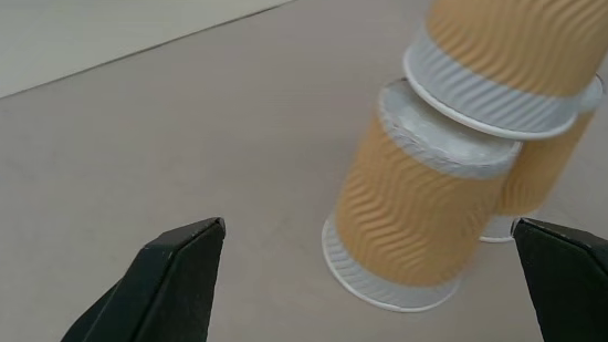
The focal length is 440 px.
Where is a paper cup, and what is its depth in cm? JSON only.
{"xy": [420, 193], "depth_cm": 15.4}
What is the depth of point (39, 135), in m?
0.231
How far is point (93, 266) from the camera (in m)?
0.186
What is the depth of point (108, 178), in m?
0.219
